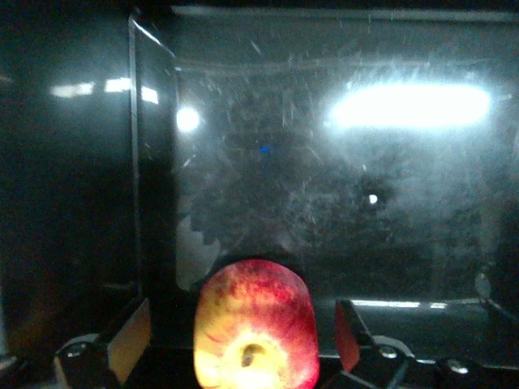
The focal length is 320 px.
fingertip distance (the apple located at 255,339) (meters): 0.025
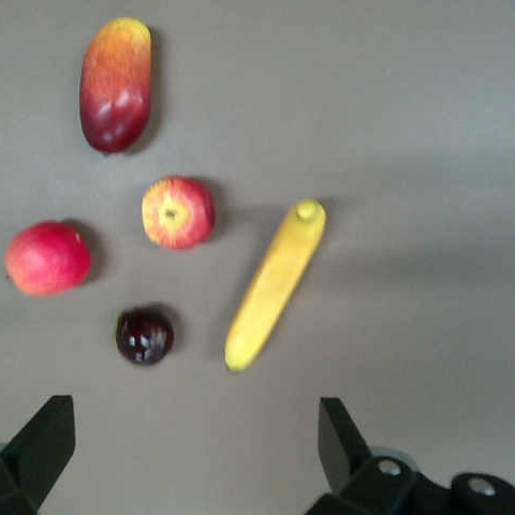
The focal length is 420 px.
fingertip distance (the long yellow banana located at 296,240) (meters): 0.237
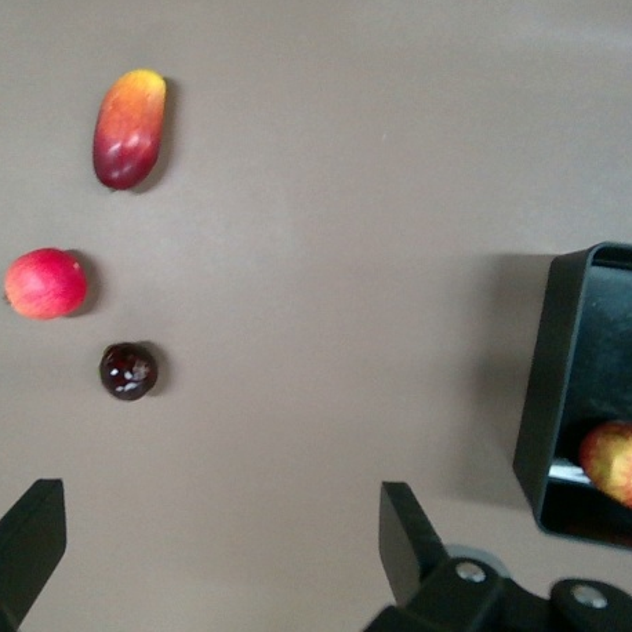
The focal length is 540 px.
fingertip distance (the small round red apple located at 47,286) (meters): 0.430
